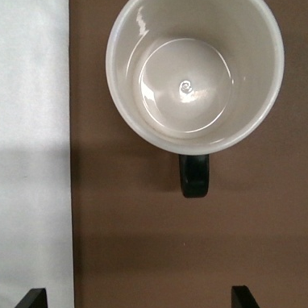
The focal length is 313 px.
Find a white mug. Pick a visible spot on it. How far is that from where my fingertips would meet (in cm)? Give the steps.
Where the fingertips would meet: pixel (140, 291), depth ≈ 16.4 cm
White mug: pixel (194, 68), depth ≈ 24.7 cm
Forward = object depth - fingertip depth = 24.7 - 16.4 = 8.3 cm
Right of the fingertips ≈ 3.8 cm
Down from the fingertips ≈ -14.7 cm
Distance = √(forward² + right² + down²) = √(8.3² + 3.8² + (-14.7)²) = 17.3 cm
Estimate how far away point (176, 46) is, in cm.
24.5
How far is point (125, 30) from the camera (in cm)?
17.8
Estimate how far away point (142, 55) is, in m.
0.242
